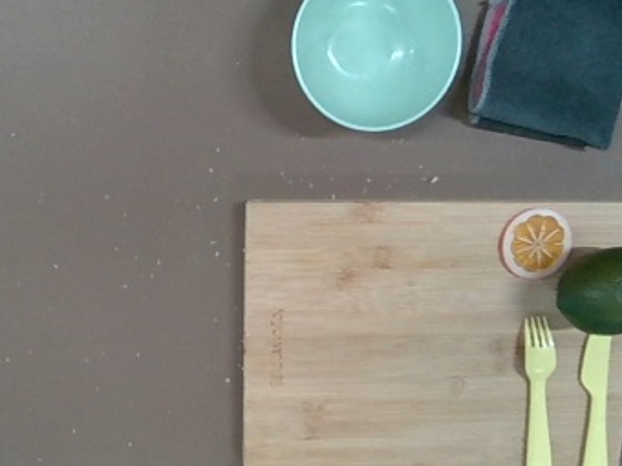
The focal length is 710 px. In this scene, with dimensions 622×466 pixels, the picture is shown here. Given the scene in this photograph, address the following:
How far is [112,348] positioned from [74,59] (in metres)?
0.235

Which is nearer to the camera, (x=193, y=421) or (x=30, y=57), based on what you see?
(x=30, y=57)

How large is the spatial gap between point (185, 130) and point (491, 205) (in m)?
0.248

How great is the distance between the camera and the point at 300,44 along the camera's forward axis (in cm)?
51.4

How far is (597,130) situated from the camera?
0.573m

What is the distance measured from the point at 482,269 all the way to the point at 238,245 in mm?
196

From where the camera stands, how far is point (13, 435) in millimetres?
578

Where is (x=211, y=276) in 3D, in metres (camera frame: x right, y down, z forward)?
(-0.082, 0.036, 0.573)

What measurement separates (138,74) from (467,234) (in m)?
0.288

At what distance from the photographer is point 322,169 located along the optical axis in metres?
0.568

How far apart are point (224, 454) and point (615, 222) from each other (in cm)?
37.5

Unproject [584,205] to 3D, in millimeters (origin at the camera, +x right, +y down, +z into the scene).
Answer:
(216, -22, 593)

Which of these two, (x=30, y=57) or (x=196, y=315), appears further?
(x=196, y=315)

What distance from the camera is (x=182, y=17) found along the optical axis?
0.529 metres

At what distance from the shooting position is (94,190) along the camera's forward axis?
0.546 m

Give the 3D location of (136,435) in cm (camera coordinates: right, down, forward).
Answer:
(-15.0, 17.4, 59.3)

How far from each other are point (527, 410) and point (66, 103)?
455 millimetres

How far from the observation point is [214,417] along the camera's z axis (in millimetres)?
599

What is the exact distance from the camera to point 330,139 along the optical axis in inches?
22.22

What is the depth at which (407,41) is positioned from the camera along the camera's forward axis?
1.761 ft

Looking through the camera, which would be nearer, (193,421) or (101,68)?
(101,68)
